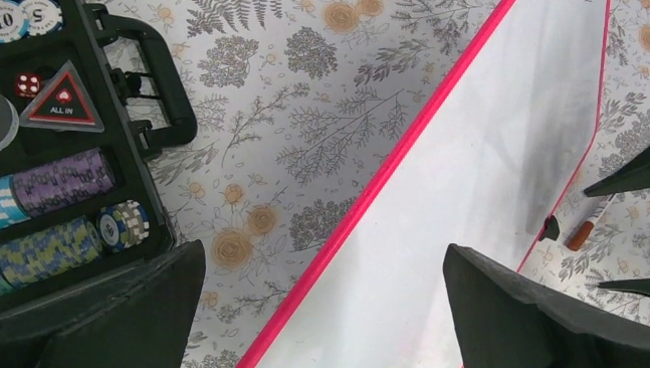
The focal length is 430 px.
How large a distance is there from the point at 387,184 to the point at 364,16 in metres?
0.356

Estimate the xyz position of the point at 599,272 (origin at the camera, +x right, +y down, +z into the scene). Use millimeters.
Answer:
(322, 104, 495)

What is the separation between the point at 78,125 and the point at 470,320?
0.377 meters

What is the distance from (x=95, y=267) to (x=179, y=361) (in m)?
0.270

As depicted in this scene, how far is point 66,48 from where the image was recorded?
39.7 centimetres

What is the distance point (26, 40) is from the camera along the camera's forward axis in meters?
0.386

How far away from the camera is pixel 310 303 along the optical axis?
0.658 ft

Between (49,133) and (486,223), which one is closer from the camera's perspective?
(486,223)

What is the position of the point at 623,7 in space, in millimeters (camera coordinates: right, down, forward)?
(403, -238, 583)

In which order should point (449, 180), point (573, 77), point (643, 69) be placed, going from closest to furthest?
1. point (449, 180)
2. point (573, 77)
3. point (643, 69)

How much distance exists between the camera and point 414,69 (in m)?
0.507

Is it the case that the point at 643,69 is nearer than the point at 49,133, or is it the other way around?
the point at 49,133

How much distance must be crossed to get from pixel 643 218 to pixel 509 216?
0.884 ft

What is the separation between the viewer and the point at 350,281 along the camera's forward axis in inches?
8.54

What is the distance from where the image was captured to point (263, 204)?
17.49 inches

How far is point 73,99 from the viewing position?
38.4cm

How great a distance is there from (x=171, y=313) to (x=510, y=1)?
0.239 meters

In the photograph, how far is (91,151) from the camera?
364 mm

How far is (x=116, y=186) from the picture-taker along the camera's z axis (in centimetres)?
37.9

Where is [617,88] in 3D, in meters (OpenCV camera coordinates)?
(0.377, -0.122, 0.554)

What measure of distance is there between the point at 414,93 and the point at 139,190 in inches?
12.31

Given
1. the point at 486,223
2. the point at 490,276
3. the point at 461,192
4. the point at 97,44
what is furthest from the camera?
the point at 97,44

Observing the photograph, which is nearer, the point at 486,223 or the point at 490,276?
the point at 490,276
